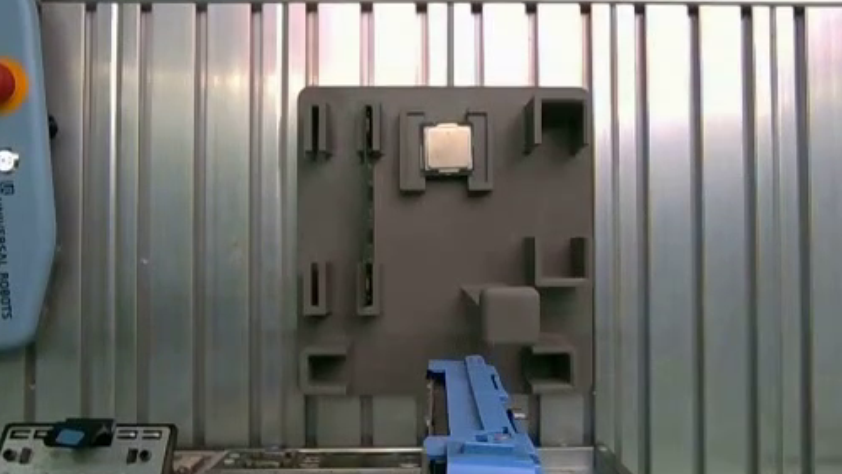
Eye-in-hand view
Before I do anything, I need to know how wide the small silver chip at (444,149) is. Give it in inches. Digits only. 1.3
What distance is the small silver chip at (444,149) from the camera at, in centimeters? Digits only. 45.7
